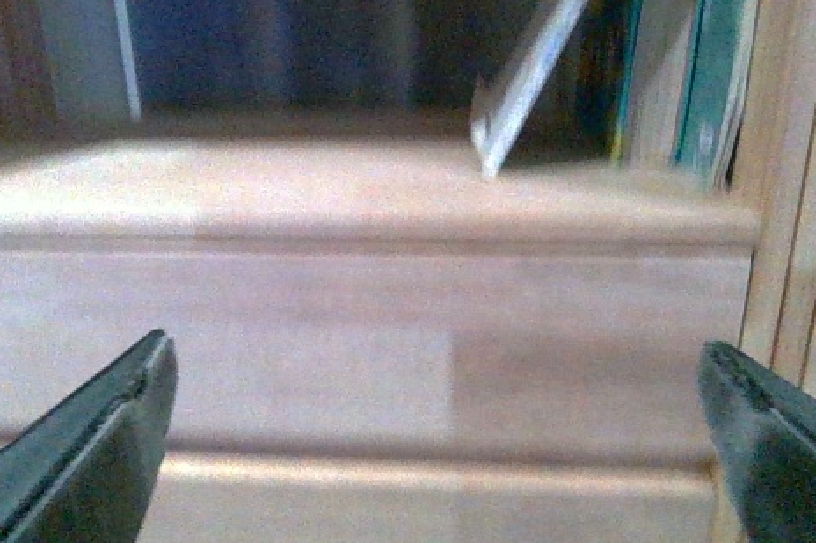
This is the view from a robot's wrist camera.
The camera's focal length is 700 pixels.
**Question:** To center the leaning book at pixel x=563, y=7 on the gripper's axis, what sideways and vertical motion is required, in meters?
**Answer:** 0.107 meters right, 0.034 meters down.

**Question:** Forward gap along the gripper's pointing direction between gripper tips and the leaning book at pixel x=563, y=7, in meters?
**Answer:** Approximately 0.350 meters.

